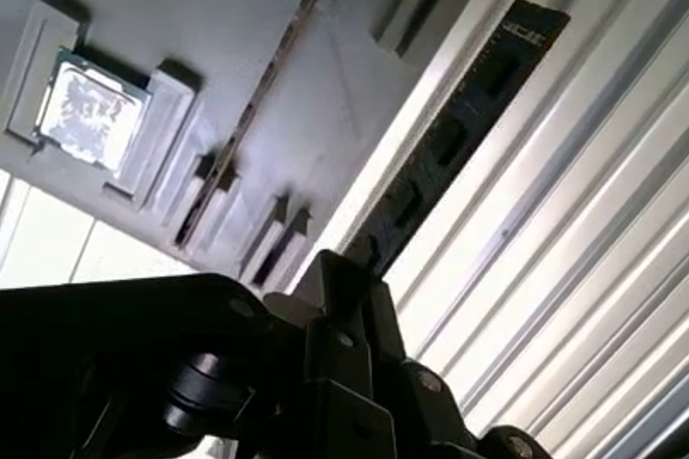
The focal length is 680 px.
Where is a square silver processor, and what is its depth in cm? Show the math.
Location: (92, 111)
Edges: (48, 93), (135, 135)
Apparent size = √((135 - 48)² + (135 - 93)²) = 97 px
Actual size ≈ 3.6 cm
Depth = focal length × actual size / apparent size = 680 × 3.6 / 97 = 25.2 cm
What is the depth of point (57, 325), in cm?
8.6
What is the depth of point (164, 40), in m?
0.26
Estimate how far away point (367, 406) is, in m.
0.10
